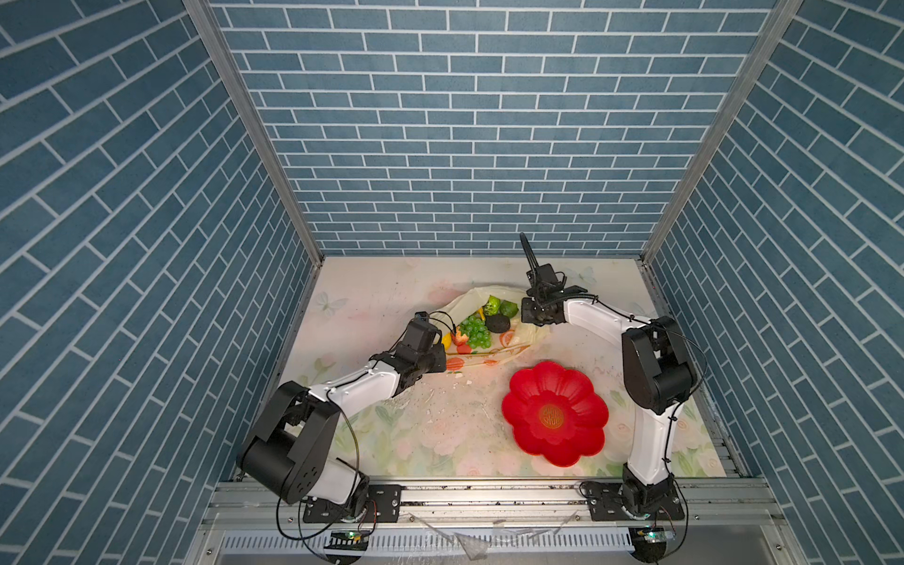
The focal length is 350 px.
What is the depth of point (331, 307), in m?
1.092
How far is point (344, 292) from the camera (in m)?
1.132
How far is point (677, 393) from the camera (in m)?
0.554
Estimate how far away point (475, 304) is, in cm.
96.3
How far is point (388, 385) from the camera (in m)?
0.611
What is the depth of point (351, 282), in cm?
115.8
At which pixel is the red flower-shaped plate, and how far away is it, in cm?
(553, 412), 88.0 cm
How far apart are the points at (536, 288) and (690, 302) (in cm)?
56.2
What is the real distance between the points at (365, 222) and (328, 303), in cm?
29.0
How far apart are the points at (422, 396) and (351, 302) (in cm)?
40.1
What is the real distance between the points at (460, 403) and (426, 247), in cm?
57.8
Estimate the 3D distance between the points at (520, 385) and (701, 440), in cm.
45.0
